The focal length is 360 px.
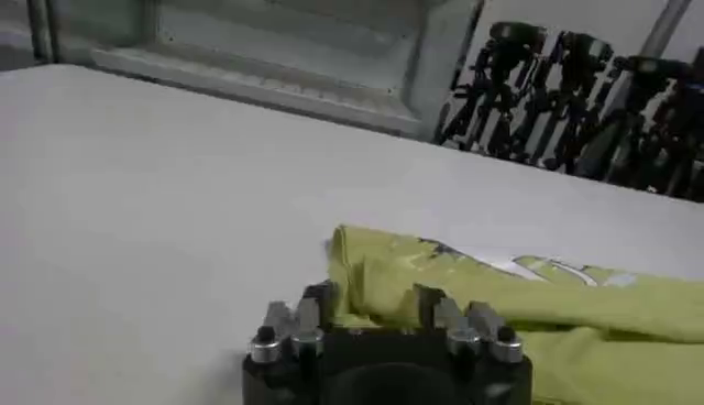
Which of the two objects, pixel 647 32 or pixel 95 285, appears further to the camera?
pixel 647 32

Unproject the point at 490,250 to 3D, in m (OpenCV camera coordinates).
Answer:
(0.128, 0.041, 0.340)

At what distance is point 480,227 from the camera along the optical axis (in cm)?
38.3

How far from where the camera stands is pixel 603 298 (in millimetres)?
280

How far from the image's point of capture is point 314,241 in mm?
288

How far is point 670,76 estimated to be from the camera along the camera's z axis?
3.875ft

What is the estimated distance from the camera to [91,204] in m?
0.263

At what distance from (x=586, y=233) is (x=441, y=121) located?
1.895 feet

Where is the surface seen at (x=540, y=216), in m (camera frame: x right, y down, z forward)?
(0.235, 0.012, 0.453)

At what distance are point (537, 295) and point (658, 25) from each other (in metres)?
1.931

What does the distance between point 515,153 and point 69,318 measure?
1.320 meters

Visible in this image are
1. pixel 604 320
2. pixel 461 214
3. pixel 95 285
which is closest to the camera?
pixel 95 285

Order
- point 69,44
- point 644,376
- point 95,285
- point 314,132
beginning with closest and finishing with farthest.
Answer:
point 95,285, point 644,376, point 314,132, point 69,44

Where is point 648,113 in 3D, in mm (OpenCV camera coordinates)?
(1131, -356, 1378)

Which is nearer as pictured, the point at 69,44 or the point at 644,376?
the point at 644,376

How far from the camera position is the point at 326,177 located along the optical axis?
0.405 meters

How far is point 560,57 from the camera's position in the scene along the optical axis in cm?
114.2

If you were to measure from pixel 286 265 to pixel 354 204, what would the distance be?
128 mm

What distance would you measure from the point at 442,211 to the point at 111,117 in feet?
1.282

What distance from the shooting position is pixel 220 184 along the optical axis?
0.334 m

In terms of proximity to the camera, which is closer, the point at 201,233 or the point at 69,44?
the point at 201,233

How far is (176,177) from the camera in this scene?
1.072ft

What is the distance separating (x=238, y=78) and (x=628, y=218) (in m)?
0.959
